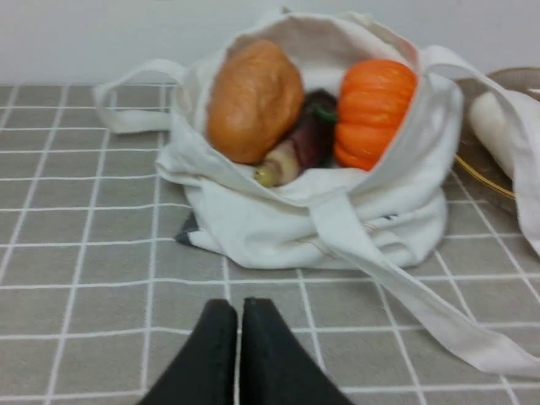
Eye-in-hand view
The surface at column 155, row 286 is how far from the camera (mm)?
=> 341
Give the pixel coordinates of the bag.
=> column 300, row 232
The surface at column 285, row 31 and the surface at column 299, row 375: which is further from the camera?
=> surface at column 285, row 31
